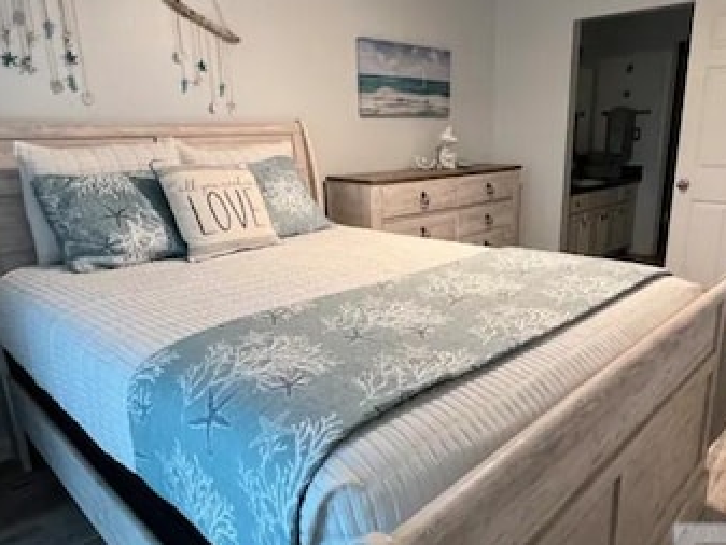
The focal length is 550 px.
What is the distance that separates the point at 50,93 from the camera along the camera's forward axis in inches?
95.8

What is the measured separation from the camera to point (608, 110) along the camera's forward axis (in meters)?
5.60

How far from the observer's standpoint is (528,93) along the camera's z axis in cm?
427

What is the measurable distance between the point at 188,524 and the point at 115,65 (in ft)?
6.89

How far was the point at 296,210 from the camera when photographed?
2580 mm

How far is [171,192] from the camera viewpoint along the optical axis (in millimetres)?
2229

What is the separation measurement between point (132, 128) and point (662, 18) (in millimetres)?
4722

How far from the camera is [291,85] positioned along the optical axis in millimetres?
3172

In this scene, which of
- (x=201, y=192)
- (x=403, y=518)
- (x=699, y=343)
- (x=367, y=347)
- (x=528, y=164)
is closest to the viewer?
(x=403, y=518)

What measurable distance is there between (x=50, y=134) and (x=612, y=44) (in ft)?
17.0

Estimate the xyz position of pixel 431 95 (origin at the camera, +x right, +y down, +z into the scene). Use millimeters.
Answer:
(514, -1258, 3984)

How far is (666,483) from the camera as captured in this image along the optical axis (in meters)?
1.48

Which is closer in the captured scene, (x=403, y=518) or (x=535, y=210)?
(x=403, y=518)

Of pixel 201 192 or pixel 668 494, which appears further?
pixel 201 192

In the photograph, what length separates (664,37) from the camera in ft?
16.7

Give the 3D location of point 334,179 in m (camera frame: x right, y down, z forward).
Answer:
(-0.15, -0.54, 3.32)

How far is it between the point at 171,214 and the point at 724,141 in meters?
3.13

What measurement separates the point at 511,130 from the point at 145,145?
2.98 meters

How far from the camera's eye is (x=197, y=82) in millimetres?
2813

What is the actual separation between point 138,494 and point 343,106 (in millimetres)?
2599

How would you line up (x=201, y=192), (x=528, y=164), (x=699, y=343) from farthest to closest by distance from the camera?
(x=528, y=164), (x=201, y=192), (x=699, y=343)

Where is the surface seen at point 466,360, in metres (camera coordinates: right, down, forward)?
(0.22, 0.18, 1.11)

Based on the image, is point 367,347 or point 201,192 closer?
point 367,347
